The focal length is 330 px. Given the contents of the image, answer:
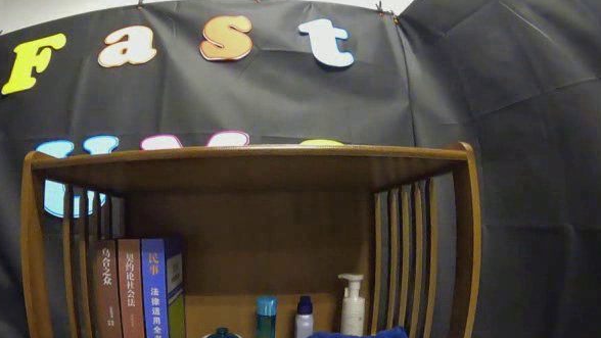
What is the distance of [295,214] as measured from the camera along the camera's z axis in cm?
69.4

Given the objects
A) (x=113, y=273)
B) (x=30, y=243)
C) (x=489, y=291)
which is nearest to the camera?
(x=30, y=243)

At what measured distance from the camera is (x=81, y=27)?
1.054 meters

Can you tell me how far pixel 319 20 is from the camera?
49.31 inches

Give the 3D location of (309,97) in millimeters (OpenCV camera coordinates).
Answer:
(38, -283, 1133)

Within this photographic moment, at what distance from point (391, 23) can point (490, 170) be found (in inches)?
32.74

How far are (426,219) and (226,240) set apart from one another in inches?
15.61

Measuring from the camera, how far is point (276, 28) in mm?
1201

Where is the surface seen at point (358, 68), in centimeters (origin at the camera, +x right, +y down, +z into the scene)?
(23.1, -43.9, 121.3)

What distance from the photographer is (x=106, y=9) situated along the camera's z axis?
1.103 meters

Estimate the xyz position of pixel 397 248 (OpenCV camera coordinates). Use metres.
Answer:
(0.185, 0.160, 0.592)

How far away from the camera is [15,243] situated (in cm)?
78.3

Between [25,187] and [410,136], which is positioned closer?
[25,187]

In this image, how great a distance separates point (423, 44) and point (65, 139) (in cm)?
143.8

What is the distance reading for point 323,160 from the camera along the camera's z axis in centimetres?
40.1

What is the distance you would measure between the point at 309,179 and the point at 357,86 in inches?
30.41

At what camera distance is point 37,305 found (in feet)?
0.869

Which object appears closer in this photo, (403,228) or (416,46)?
(403,228)

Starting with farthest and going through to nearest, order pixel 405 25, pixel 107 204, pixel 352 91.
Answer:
pixel 405 25, pixel 352 91, pixel 107 204

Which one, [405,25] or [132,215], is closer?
[132,215]

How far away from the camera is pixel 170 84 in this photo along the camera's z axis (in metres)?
1.048

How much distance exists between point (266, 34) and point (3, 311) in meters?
1.535

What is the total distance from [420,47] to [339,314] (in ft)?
3.994
